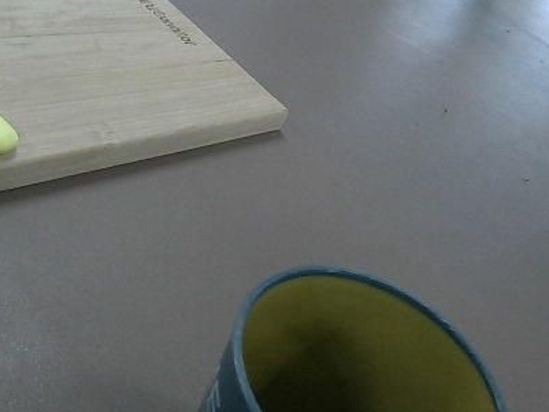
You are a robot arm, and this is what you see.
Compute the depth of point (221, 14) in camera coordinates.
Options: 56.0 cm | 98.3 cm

56.0 cm

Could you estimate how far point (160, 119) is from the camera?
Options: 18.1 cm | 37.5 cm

37.5 cm

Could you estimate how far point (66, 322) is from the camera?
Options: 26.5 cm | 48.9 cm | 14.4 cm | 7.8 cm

26.5 cm

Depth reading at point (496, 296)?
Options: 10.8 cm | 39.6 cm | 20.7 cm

39.6 cm

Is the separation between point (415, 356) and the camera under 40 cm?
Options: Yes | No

Yes

